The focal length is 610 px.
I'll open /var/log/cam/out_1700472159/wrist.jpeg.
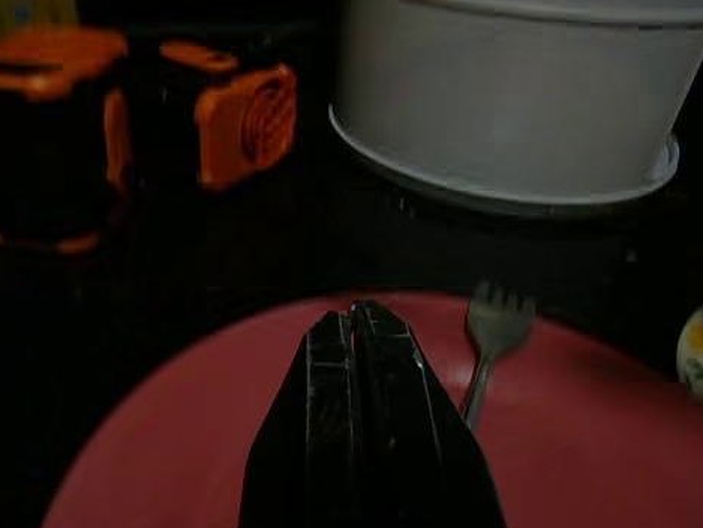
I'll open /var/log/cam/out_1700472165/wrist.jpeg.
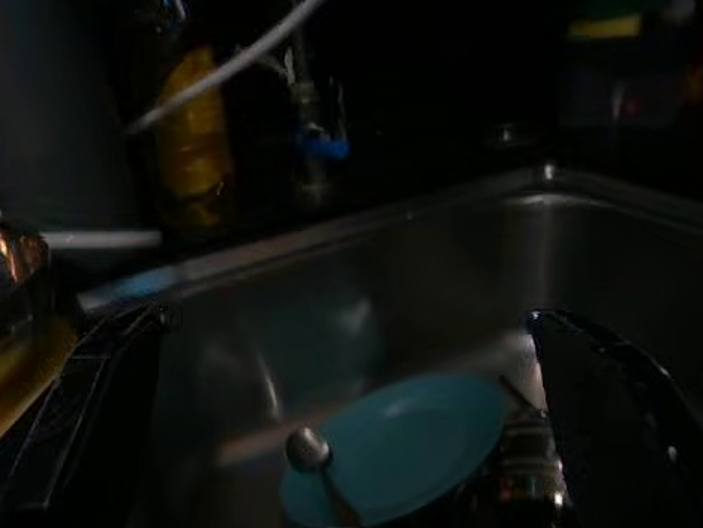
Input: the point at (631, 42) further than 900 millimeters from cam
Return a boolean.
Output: false
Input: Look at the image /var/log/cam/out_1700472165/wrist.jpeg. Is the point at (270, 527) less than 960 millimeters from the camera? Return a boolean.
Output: true
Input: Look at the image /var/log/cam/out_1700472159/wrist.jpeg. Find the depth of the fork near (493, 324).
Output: approx. 238 millimeters
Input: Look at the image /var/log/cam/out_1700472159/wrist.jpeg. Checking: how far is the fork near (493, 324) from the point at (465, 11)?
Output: approx. 162 millimeters
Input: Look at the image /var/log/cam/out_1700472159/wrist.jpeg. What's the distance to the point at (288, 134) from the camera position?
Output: approx. 370 millimeters
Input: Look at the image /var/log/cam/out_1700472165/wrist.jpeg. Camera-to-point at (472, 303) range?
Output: approx. 670 millimeters
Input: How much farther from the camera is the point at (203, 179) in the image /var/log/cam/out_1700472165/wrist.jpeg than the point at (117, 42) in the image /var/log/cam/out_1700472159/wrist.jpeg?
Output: 293 millimeters
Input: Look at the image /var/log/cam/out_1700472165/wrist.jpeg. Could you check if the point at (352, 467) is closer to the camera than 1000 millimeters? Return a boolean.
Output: true
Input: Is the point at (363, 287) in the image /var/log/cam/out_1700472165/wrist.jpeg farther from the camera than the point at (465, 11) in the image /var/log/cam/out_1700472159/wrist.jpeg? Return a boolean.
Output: true
